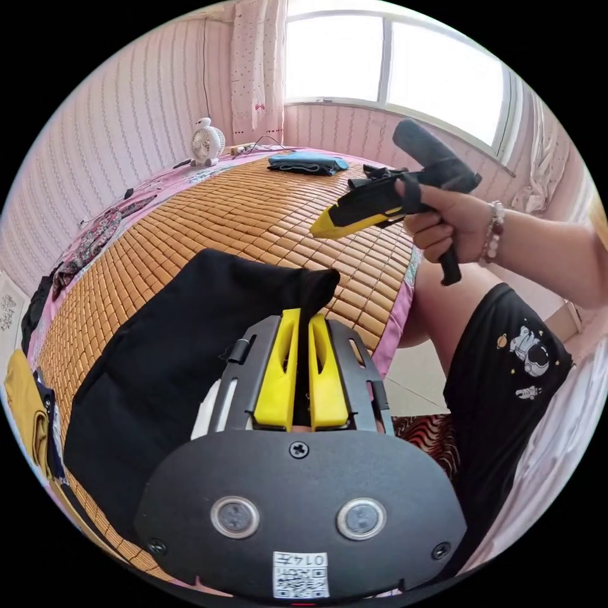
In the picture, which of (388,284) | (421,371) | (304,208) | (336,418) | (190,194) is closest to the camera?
(336,418)

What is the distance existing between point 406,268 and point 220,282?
1.073 feet

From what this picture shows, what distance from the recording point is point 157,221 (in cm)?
40.5

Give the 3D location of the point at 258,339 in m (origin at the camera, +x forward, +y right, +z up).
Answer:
(0.093, -0.026, -0.015)

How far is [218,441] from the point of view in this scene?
0.045 meters

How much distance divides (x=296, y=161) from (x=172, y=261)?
1.824 feet

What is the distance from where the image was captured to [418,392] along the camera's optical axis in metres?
0.660

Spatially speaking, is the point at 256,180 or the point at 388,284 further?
the point at 256,180

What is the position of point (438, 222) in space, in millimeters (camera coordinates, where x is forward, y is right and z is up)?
(131, 127, 84)

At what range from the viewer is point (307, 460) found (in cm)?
4.2

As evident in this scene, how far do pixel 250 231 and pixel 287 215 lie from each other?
0.317ft

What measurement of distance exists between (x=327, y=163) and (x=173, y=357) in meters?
0.706

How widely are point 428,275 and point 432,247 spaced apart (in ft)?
0.555

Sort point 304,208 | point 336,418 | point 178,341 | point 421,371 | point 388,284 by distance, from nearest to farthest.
point 336,418 < point 178,341 < point 388,284 < point 304,208 < point 421,371

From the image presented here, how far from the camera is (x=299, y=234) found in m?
0.333

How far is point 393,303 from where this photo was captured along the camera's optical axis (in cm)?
25.7

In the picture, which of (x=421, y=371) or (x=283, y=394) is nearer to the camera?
(x=283, y=394)

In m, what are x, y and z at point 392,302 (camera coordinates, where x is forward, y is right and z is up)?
(0.257, 0.134, 0.012)

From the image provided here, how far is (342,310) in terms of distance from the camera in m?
0.244

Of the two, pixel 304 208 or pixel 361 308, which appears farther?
pixel 304 208

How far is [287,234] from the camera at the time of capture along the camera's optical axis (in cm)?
33.0

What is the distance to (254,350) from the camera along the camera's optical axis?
86 millimetres

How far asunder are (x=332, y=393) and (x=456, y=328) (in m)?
0.250
